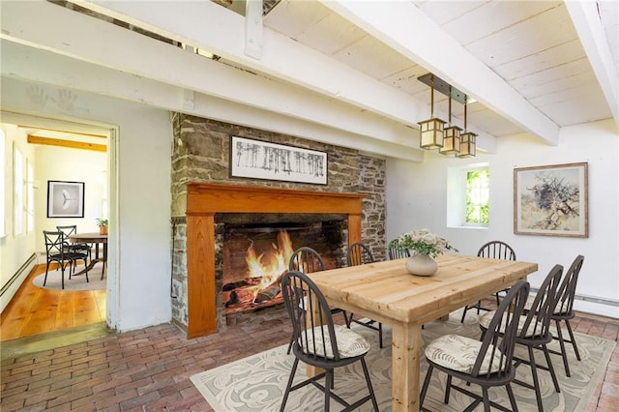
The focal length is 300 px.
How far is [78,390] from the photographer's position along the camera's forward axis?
2027 millimetres

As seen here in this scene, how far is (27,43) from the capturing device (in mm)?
1463

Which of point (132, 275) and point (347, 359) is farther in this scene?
point (132, 275)

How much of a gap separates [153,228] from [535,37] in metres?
3.45

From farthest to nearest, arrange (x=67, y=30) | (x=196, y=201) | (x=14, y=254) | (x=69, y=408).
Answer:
(x=14, y=254) → (x=196, y=201) → (x=69, y=408) → (x=67, y=30)

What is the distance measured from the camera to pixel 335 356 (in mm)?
1575

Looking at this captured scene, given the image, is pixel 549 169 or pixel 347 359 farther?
pixel 549 169

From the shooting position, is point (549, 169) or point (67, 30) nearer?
point (67, 30)

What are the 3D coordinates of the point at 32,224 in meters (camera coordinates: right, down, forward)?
(-5.75, 0.39, 6.26)

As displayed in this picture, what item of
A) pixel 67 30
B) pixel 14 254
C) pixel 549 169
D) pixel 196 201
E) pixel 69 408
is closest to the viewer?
pixel 67 30

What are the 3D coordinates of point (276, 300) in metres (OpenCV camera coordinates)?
(-0.41, 1.16, 3.72)

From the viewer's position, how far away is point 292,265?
239cm

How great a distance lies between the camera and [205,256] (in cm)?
291

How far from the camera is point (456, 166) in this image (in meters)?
4.63

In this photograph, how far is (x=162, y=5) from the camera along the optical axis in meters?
1.36

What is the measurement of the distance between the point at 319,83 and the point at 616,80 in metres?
2.31

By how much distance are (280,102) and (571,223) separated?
3.64 m

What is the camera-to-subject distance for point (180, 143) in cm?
294

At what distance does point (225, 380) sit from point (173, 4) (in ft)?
7.48

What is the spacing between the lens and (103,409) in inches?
71.9

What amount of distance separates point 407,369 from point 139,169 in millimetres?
2910

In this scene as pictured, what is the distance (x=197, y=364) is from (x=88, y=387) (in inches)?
27.6

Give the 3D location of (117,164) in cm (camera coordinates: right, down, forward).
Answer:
(-186, -40, 292)
